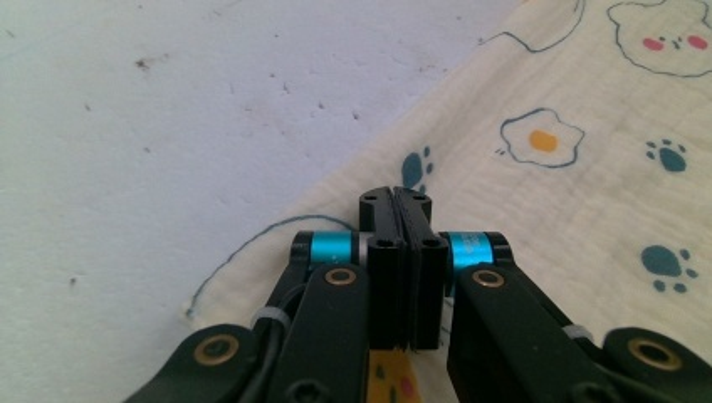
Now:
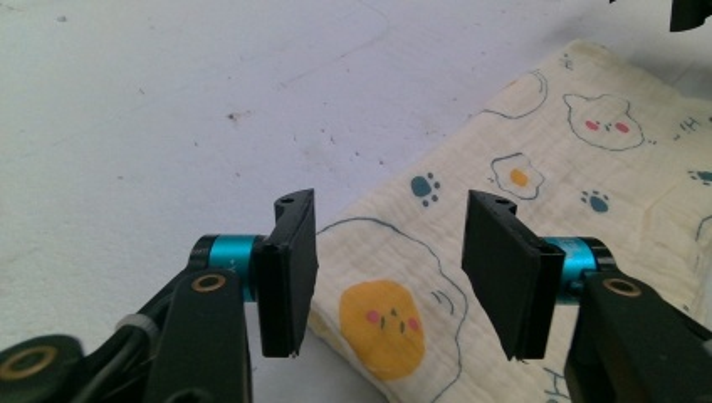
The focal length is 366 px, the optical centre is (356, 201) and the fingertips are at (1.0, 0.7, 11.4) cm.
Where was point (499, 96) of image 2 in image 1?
[520, 13]
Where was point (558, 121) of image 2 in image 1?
[601, 47]
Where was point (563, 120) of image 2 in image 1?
[608, 43]
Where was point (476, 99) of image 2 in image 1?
[489, 15]
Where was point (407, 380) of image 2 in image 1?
out of view
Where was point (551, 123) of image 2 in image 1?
[590, 51]
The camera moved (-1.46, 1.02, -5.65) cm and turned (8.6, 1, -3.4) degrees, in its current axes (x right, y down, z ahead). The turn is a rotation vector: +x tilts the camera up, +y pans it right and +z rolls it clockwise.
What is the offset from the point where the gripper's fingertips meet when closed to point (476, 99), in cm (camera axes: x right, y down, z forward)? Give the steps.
In image 1: (489, 15)
Lens distortion: small
With the camera's turn undone = (489, 15) rotated by (-8.6, -1, 3.4) degrees = (483, 88)
Parallax in y = 88 - 99 = -11 px
Pixels from centre = 88 - 201 = -113 px
Depth = (focal length * move down - pixels from centre * move ahead) / parallax = (366 * 1.02 - (-113) * (-5.65)) / (-11) = (373.32 - 638.45) / (-11) = -265.13 / (-11) = 24.1 cm
Right of the camera = (x - centre x) * depth / focal length = (476 - 356) * 24.1 / 366 = 7.9 cm
Down from the camera = (y - centre y) * depth / focal length = (99 - 201) * 24.1 / 366 = -6.7 cm
From the fingertips = (right, down, depth) - fingertips = (7.9, -6.7, 24.1) - (1.0, 0.7, 11.4) = (6.9, -7.4, 12.7) cm
Between the fingers? no
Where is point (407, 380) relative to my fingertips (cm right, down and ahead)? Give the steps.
In image 1: out of view, so can't triangulate
Estimated depth ≈ 12.5 cm
Right of the camera = (x - centre x) * depth / focal length = (407 - 356) * 12.5 / 366 = 1.7 cm
Down from the camera = (y - centre y) * depth / focal length = (380 - 201) * 12.5 / 366 = 6.1 cm
From the fingertips = (right, down, depth) - fingertips = (1.7, 6.1, 12.5) - (1.0, 0.7, 11.4) = (0.7, 5.4, 1.1) cm
Between the fingers? no
